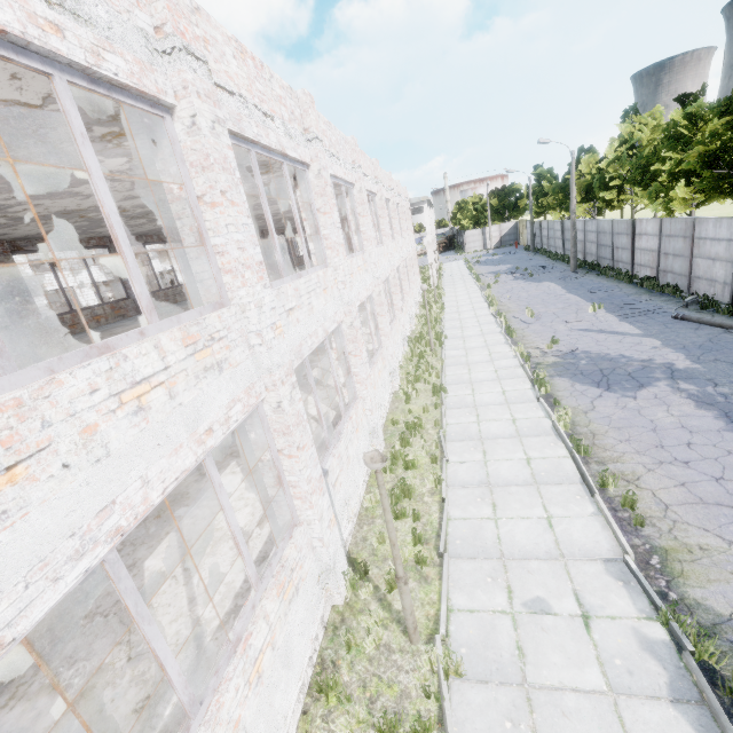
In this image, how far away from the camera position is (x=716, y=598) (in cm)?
537

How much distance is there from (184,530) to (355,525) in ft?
11.4

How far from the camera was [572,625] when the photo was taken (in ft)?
17.7

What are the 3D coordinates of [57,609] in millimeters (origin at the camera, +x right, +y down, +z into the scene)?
(-5056, 3987, 6004)

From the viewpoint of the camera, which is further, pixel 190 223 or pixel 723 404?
pixel 723 404

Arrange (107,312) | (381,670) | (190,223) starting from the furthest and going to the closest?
(107,312)
(381,670)
(190,223)

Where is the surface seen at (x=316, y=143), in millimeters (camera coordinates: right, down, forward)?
(-1085, -4853, 7984)

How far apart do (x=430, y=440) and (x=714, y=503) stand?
609 cm

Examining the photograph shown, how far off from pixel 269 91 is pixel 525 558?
9.42 metres

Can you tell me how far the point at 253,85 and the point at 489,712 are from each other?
31.3 ft

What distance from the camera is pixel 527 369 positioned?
45.1 feet

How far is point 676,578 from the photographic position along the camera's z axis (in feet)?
18.8

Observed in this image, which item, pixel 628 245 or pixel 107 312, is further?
pixel 628 245

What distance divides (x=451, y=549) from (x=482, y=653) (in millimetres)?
1885

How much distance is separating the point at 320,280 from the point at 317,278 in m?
0.13

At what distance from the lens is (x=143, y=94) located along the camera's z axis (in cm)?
362

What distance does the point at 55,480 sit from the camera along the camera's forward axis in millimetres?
2412

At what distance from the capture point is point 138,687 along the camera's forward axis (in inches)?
181

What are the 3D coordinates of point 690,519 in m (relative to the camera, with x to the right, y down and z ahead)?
(5.89, 2.78, 6.67)

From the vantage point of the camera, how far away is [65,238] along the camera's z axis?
13023mm

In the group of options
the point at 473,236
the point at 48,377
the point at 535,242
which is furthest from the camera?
the point at 473,236

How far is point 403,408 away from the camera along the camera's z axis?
1306 centimetres

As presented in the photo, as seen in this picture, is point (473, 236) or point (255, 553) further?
point (473, 236)
